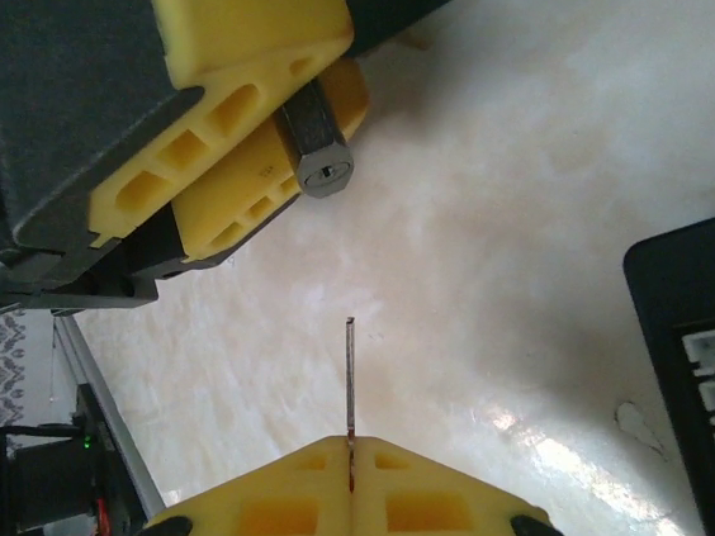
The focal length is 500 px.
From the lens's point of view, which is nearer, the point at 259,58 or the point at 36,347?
the point at 259,58

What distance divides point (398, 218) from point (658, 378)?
0.274 feet

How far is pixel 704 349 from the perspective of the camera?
7.2cm

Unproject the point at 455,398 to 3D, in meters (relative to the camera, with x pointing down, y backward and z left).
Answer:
(0.034, -0.129, -0.025)

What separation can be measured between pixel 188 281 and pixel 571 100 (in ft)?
0.73

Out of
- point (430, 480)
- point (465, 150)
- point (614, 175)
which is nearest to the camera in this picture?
point (430, 480)

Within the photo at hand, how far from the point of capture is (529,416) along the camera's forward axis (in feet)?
0.37

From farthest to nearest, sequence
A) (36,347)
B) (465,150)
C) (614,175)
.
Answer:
(36,347) → (465,150) → (614,175)

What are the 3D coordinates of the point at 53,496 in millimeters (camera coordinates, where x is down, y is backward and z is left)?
(176, -372, 234)

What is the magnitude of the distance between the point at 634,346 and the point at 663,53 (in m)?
0.05

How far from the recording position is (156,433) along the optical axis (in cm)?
31.8

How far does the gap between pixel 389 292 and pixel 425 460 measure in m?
0.07

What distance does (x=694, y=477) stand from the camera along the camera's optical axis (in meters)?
0.07

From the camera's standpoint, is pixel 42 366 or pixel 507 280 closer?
pixel 507 280

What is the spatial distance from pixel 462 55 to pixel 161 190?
3.26 inches

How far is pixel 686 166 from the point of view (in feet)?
0.29

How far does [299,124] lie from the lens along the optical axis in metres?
0.10

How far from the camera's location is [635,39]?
96 mm

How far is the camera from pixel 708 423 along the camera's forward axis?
0.235ft

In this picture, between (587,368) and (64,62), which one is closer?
(64,62)

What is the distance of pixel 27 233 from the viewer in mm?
83

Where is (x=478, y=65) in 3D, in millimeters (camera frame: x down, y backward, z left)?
(-50, -124, -30)

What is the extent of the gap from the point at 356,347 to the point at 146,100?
10.3 centimetres
